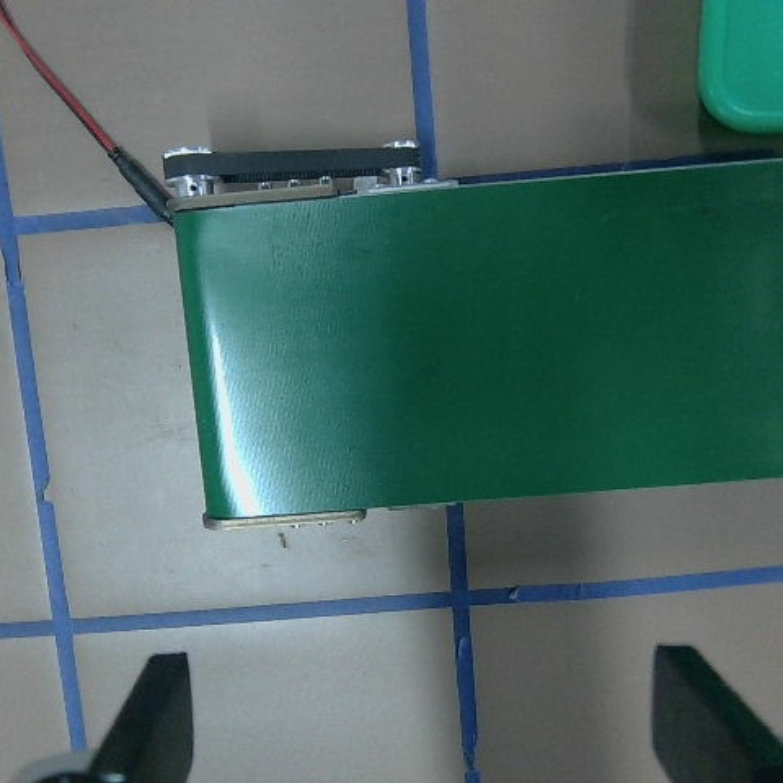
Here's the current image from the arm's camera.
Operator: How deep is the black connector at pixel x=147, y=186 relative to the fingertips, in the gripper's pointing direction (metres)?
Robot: Estimated 0.271 m.
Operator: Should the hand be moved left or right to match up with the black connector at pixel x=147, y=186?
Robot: I'd say left.
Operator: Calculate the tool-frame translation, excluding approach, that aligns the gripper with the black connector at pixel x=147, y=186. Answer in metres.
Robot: Shift 0.129 m left and 0.142 m up.
